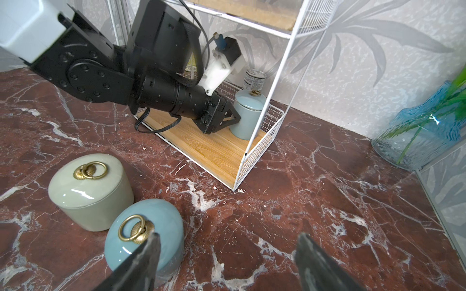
What lateral correction lines the TCP up with the shelved blue-grey canister at (250,100) in m?
Answer:
right 0.045 meters
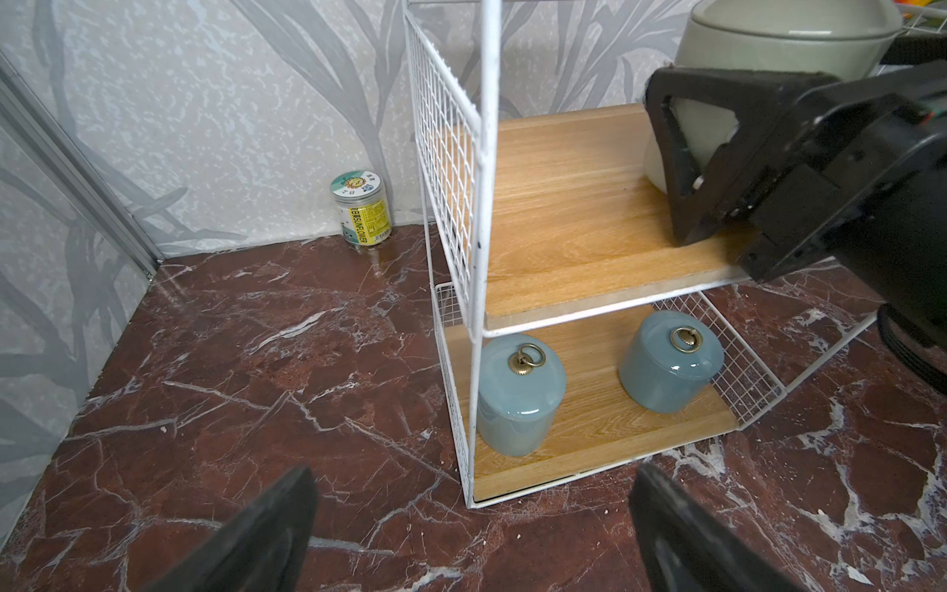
What lateral correction lines the TCP up with the lid at (521,393) in m?
Answer:
right 0.041 meters
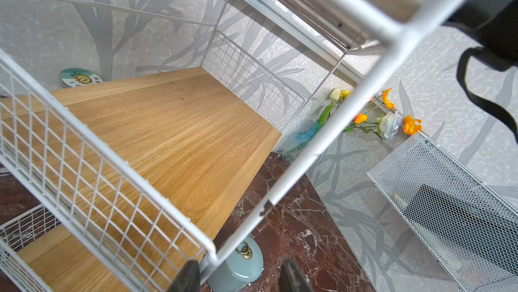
What lateral correction lines the TCP up with the lid at (244,263) in m?
Answer:
right 0.008 meters
